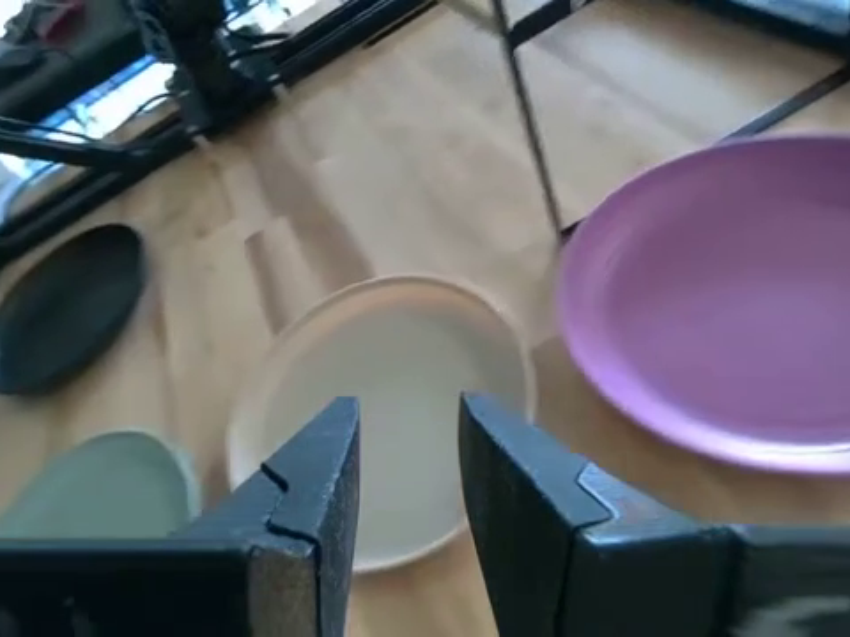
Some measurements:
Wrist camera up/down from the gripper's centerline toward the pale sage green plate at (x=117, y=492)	down
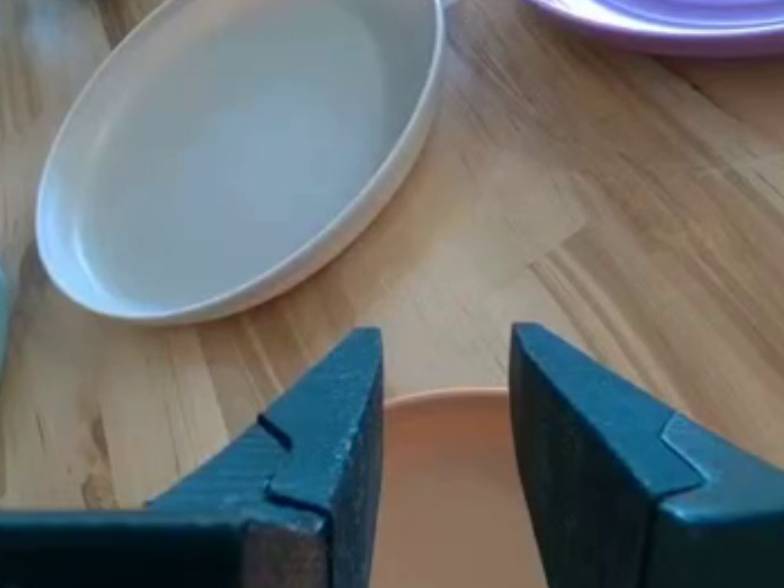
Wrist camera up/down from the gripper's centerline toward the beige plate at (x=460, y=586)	down
